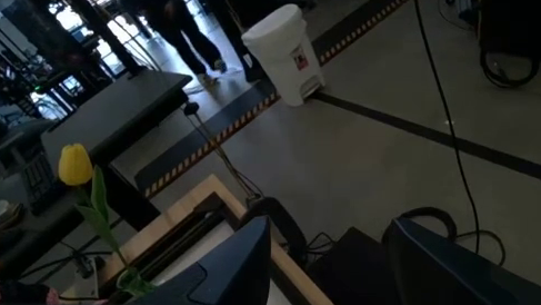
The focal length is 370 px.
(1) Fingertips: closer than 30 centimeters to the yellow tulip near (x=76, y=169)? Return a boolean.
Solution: False
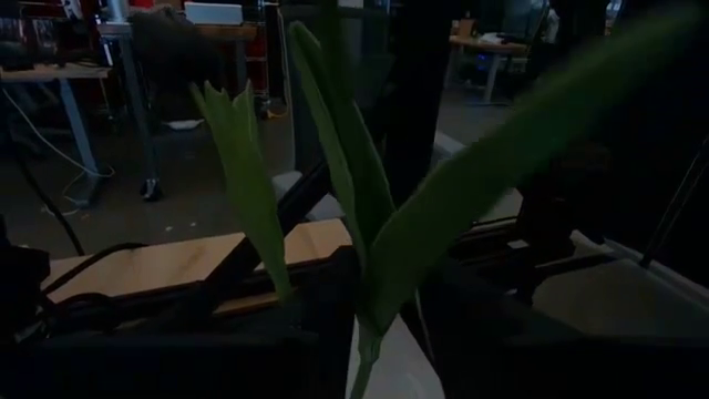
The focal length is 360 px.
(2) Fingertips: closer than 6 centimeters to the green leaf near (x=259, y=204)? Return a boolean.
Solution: False
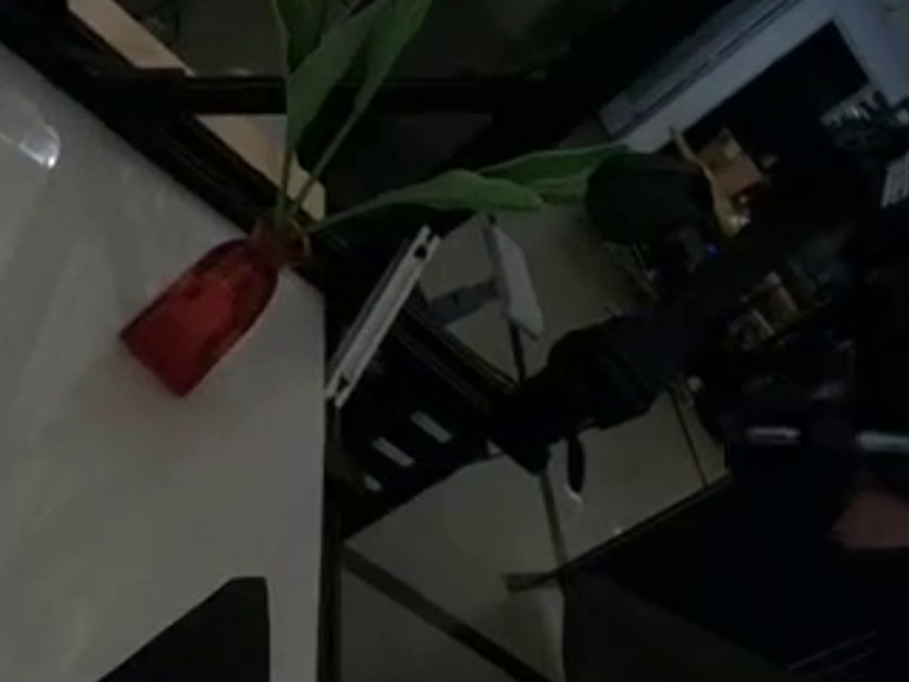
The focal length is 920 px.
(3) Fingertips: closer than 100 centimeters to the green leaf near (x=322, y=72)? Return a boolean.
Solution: True
